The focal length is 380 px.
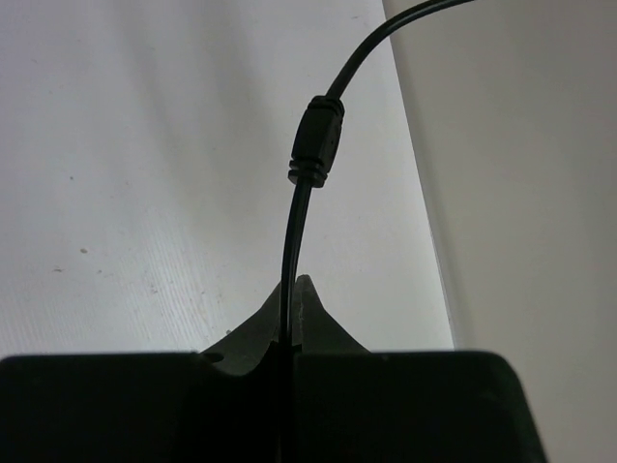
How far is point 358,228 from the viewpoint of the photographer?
1.814ft

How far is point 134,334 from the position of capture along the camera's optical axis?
388 mm

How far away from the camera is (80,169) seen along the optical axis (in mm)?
368

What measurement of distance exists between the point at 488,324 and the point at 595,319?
162 mm

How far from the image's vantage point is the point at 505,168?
529mm

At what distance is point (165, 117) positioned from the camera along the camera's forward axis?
413 mm

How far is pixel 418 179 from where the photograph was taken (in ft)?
2.05

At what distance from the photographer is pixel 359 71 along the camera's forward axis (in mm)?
565

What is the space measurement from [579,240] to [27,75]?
2.082 feet

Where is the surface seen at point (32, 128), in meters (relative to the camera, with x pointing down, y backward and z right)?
(-0.095, -0.349, -0.254)

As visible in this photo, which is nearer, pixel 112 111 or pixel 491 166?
pixel 112 111

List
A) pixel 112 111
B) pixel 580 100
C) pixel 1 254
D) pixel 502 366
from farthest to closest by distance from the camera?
1. pixel 580 100
2. pixel 112 111
3. pixel 1 254
4. pixel 502 366

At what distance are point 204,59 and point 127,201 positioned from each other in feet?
0.61

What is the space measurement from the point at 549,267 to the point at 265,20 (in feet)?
1.64

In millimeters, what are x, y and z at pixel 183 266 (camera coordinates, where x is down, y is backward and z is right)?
(39, -417, -137)

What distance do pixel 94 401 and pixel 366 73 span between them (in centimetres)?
60.6

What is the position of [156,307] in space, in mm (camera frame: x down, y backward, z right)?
(80, -401, -160)

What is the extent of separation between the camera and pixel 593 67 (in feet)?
1.37

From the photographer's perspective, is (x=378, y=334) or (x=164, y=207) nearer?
(x=164, y=207)

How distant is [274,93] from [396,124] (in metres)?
0.22

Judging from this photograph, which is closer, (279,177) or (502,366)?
(502,366)

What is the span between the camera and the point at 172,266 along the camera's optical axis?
0.41 meters

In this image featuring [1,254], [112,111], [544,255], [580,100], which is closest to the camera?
[1,254]
